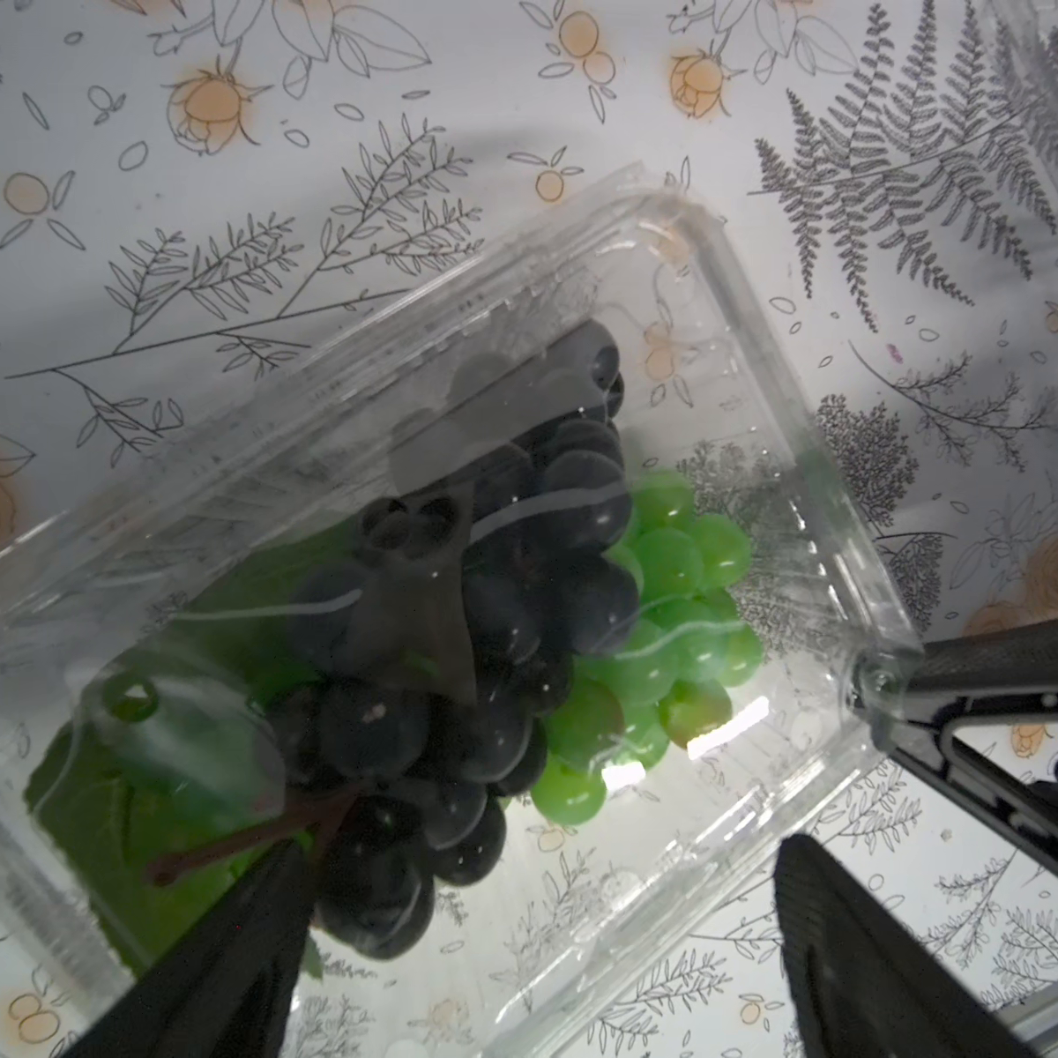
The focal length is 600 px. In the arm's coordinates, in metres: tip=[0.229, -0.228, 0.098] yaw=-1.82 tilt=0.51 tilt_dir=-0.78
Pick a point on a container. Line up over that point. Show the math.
Container: at (47, 626)
Where the gripper would land: (500, 787)
Gap right in the picture ≈ -0.103 m
Gap up in the picture ≈ 0.024 m
Picture right, in the arm's axes = (cos(yaw), sin(yaw)) = (cos(-1.82), sin(-1.82)) = (-0.247, -0.969)
Picture up, in the arm's axes = (-sin(yaw), cos(yaw)) = (0.969, -0.247)
Move = gap right × picture right + gap up × picture up = -0.103 × (-0.247, -0.969) + 0.024 × (0.969, -0.247) = (0.049, 0.094) m
Target = tip + move = (0.229, -0.228) + (0.049, 0.094) = (0.278, -0.134) m
Distance to move = √(0.049² + 0.094²) = 0.106 m
Lined up before the move (within 0.02 m)? 0.106 ≥ 0.02, so no
